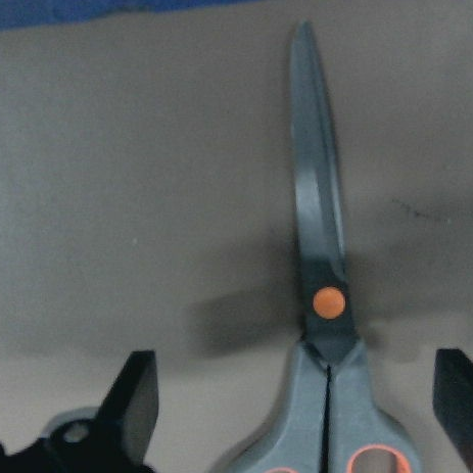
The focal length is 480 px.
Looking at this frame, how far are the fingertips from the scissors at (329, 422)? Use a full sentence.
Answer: The separation between the fingertips and the scissors at (329, 422) measures 1.1 in.
